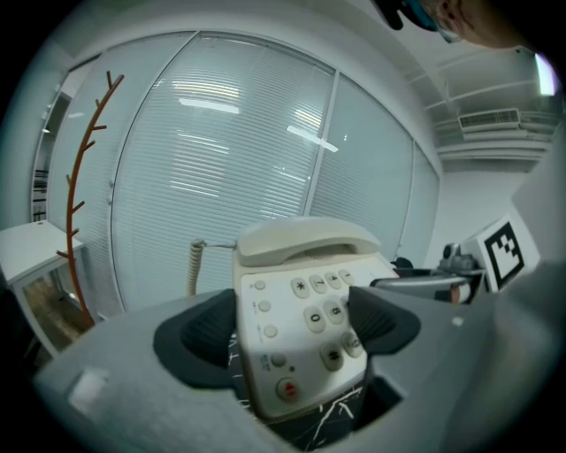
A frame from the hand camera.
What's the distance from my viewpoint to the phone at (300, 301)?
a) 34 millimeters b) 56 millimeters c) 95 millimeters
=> c
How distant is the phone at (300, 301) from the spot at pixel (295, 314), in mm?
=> 11 millimeters
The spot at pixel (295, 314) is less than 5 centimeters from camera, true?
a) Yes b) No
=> b
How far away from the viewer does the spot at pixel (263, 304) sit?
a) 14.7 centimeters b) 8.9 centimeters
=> b
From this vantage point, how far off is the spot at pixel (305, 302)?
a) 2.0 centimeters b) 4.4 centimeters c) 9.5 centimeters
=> c
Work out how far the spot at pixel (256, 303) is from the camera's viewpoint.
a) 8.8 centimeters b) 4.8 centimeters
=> a
